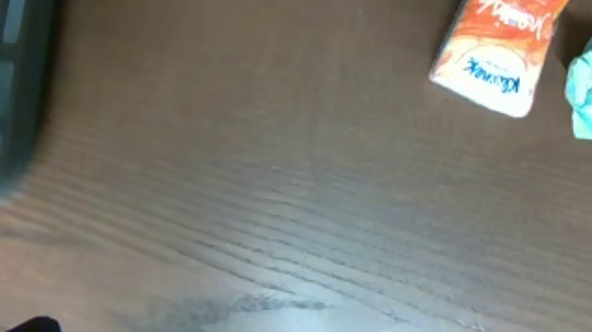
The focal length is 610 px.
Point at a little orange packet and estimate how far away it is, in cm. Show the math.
Pixel: (501, 26)
Edges: (456, 11), (548, 46)
Apparent size = √((548 - 456)² + (46 - 11)²) = 98 px
Real size ≈ 4.7 cm
Depth = focal length · real size / apparent size = 610 · 4.7 / 98 = 29.3 cm
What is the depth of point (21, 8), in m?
0.292
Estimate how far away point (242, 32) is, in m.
0.332
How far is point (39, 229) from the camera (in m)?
0.346
